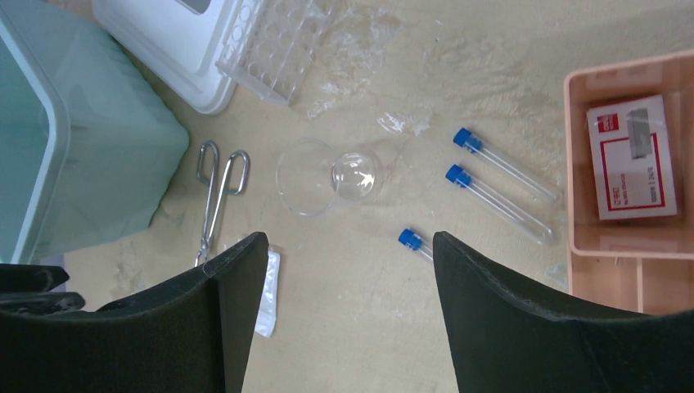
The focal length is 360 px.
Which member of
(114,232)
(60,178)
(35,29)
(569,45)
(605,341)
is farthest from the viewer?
(114,232)

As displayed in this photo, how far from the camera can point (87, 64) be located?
1.246ft

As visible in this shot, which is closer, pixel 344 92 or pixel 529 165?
pixel 529 165

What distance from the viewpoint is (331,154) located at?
0.329 m

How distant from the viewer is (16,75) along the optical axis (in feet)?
1.552

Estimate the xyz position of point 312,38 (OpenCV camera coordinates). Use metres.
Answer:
(-0.038, -0.152, 0.327)

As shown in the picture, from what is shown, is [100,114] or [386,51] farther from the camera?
[100,114]

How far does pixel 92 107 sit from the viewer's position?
1.077 ft

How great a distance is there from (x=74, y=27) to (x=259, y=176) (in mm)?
301

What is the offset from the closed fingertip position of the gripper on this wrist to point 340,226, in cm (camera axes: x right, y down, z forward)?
(-1.0, 0.7, 18.0)

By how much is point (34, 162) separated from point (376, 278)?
0.496m

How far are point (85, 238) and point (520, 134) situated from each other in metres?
0.461

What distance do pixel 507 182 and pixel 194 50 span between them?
34.9 cm

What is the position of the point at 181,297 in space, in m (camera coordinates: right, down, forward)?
(-0.039, 0.022, 0.080)

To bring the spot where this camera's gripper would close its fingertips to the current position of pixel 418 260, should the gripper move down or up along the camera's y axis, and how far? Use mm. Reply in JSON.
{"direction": "down", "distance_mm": 33}

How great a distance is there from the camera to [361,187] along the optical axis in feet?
1.038

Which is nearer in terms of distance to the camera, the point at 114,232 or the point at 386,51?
the point at 386,51

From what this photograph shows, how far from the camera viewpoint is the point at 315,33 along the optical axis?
0.325 metres

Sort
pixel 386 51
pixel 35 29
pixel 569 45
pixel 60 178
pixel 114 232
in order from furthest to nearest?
pixel 114 232
pixel 35 29
pixel 60 178
pixel 386 51
pixel 569 45

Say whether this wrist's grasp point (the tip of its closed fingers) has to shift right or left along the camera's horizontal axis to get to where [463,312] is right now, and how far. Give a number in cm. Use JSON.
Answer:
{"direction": "right", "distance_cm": 3.5}

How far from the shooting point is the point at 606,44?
0.729 ft

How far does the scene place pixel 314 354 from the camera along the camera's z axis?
356 millimetres

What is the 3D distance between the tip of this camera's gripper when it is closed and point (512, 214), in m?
0.159

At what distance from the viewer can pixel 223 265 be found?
0.104 metres

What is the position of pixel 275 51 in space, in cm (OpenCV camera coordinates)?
(-7.7, -14.8, 34.7)

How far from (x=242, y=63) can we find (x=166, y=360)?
0.354 m

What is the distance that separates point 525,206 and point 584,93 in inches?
3.46
